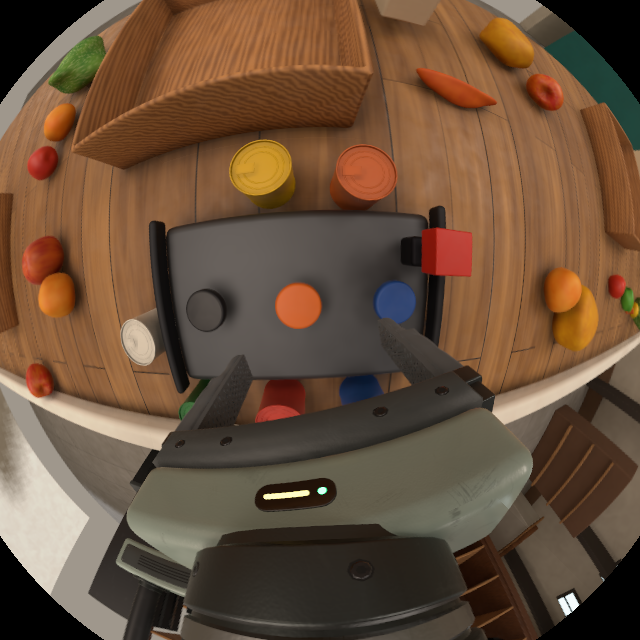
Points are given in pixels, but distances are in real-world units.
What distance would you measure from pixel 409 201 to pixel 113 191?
1.872 feet

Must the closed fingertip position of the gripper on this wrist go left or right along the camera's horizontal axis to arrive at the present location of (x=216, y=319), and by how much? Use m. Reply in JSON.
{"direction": "left", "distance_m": 0.133}

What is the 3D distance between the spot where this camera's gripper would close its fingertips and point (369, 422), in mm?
125

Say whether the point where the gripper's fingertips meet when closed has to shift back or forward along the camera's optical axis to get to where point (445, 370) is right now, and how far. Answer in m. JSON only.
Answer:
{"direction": "back", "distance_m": 0.095}

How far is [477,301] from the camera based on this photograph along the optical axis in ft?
1.26

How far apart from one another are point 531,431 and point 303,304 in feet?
11.06

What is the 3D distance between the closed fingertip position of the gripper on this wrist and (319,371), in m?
0.18

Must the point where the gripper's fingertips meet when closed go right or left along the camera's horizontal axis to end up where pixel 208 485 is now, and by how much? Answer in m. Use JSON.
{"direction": "left", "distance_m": 0.024}

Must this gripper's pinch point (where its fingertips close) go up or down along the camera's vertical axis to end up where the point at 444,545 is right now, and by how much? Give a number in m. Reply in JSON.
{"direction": "down", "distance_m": 0.021}

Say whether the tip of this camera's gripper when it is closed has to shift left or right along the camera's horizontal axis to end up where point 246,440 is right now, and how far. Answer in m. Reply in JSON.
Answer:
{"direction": "left", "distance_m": 0.018}

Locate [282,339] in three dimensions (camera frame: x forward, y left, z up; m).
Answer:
(0.338, 0.055, -0.029)

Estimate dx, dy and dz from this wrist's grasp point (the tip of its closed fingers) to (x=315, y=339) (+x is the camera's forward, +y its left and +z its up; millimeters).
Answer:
(157, 1, -4)

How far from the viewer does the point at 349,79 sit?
0.537 ft

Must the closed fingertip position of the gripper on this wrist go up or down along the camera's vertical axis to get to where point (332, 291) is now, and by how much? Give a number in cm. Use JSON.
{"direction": "up", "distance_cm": 6.5}

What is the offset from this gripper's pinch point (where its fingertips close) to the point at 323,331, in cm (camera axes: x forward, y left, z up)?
(15.4, -1.1, 0.8)

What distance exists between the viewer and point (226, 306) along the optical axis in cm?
32.1

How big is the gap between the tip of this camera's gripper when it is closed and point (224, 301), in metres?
0.18

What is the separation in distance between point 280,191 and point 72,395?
0.86 m

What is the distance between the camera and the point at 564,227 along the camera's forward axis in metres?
0.34

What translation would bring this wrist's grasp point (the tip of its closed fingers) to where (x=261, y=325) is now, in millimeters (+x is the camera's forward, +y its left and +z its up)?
(147, 79, 17)
